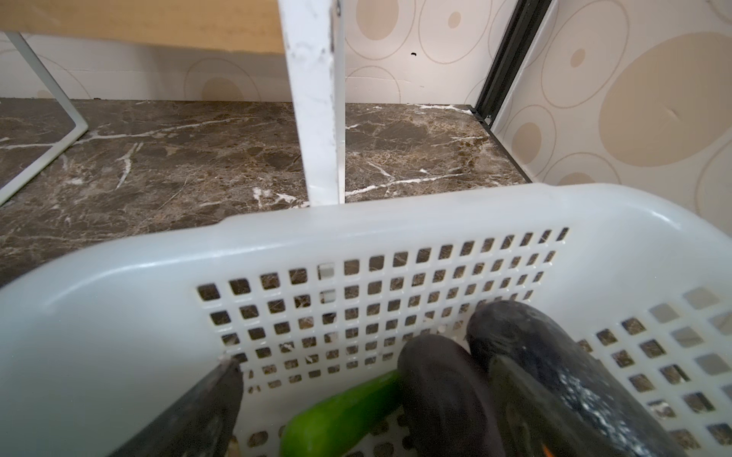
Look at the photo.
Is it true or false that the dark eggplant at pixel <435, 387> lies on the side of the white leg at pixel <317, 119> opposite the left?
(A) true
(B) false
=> A
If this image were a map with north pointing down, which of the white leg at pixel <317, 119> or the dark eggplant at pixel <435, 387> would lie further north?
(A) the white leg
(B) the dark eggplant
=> B
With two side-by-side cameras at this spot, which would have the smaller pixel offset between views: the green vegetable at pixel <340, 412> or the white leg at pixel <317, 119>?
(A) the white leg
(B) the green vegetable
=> B
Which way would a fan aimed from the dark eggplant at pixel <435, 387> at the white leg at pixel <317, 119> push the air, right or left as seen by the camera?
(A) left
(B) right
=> A
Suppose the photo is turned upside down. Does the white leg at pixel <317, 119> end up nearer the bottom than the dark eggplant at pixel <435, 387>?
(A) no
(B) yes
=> B
